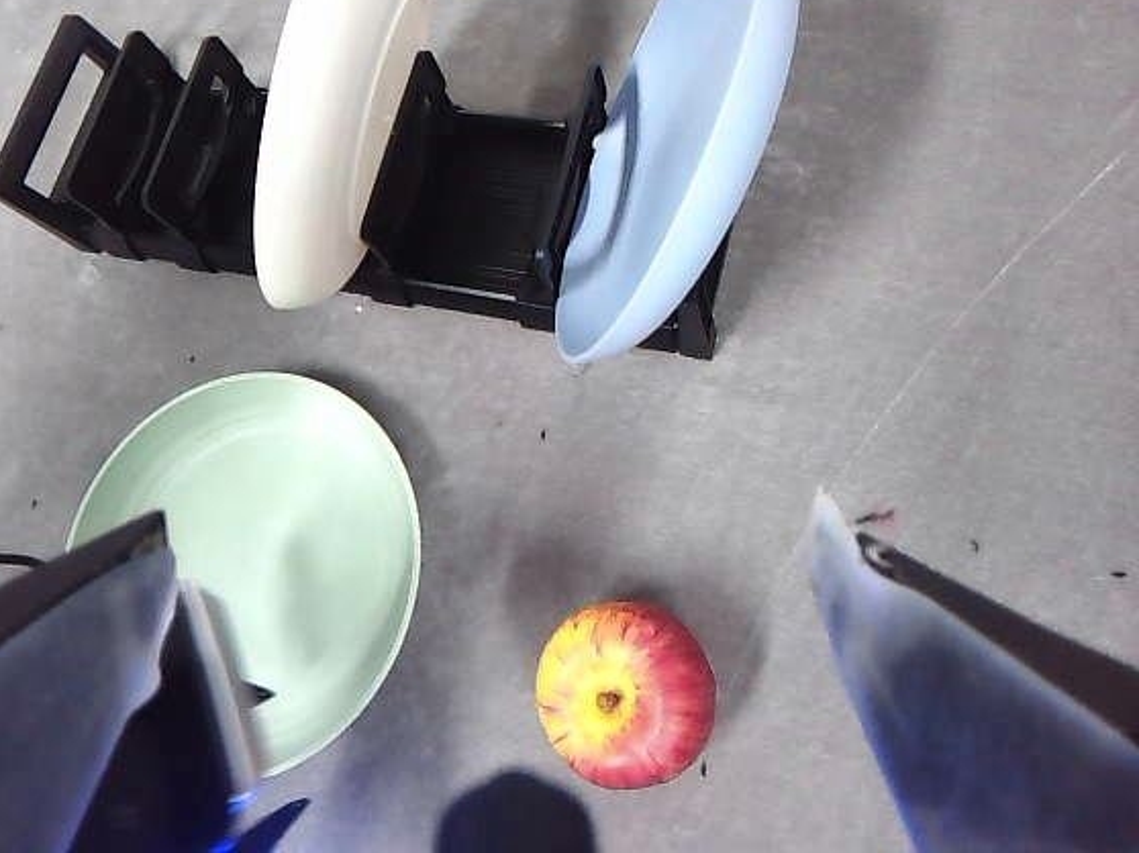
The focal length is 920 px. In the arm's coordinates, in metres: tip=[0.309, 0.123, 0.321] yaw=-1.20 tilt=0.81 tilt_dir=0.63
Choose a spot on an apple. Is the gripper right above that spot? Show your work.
Apple: pixel (623, 678)
Going straight down, the gripper lands at: (662, 677)
Gap right in the image ≈ -0.014 m
Gap up in the image ≈ -0.001 m
Image right, in the arm's axes = (cos(yaw), sin(yaw)) = (cos(-1.20), sin(-1.20)) = (0.362, -0.932)
Image up, in the arm's axes = (-sin(yaw), cos(yaw)) = (0.932, 0.362)
Move = gap right * image right + gap up * image up = -0.014 * (0.362, -0.932) + (-0.001) * (0.932, 0.362) = (-0.006, 0.013) m
New position = tip + move = (0.309, 0.123) + (-0.006, 0.013) = (0.303, 0.136) m
Distance to move = sqrt((-0.006)^2 + 0.013^2) = 0.014 m
Lined up (within 0.02 m)? 0.014 < 0.02, so yes
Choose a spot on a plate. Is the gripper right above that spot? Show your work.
Plate: pixel (284, 494)
Going straight down, the gripper lands at: (662, 677)
Gap right in the image ≈ -0.196 m
Gap up in the image ≈ 0.097 m
Image right, in the arm's axes = (cos(yaw), sin(yaw)) = (cos(-1.20), sin(-1.20)) = (0.362, -0.932)
Image up, in the arm's axes = (-sin(yaw), cos(yaw)) = (0.932, 0.362)
Move = gap right * image right + gap up * image up = -0.196 * (0.362, -0.932) + 0.097 * (0.932, 0.362) = (0.019, 0.218) m
New position = tip + move = (0.309, 0.123) + (0.019, 0.218) = (0.328, 0.341) m
Distance to move = sqrt(0.019^2 + 0.218^2) = 0.219 m
Lined up (within 0.02 m)? 0.219 >= 0.02, so no
